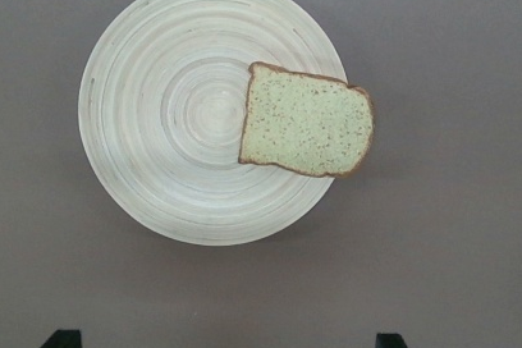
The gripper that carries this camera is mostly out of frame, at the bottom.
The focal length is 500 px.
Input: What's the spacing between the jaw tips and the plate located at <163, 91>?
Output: 17.2 inches.
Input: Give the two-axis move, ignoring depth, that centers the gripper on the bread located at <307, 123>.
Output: Right by 2.3 inches, up by 2.5 inches.
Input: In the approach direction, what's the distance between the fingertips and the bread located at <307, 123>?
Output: 15.0 inches.
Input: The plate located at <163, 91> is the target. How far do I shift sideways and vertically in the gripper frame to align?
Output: Left by 4.1 inches, up by 3.9 inches.
